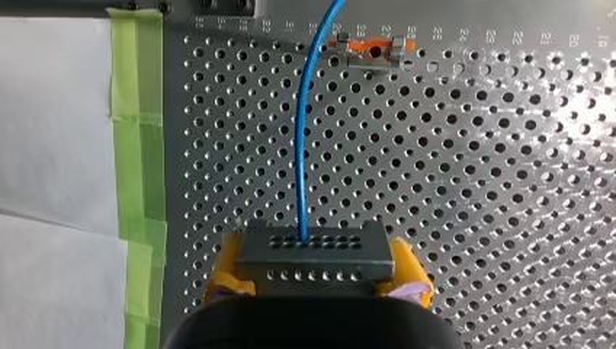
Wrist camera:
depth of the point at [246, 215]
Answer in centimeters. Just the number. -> 41.0
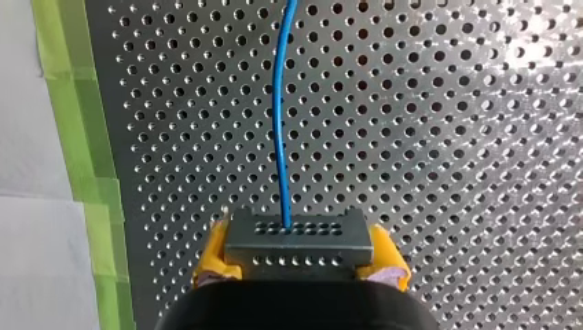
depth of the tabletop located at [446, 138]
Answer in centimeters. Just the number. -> 35.0
